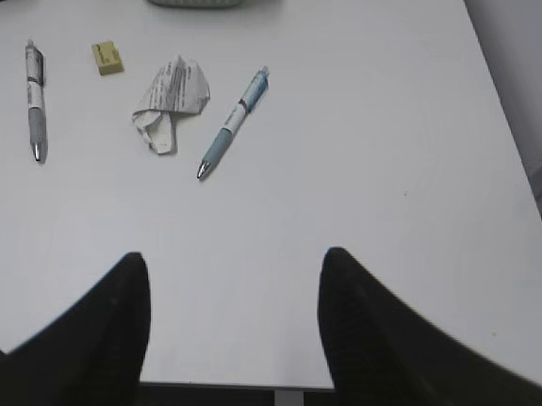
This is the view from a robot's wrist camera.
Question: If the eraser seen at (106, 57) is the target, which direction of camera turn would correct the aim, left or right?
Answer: left

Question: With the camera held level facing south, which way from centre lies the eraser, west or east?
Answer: east

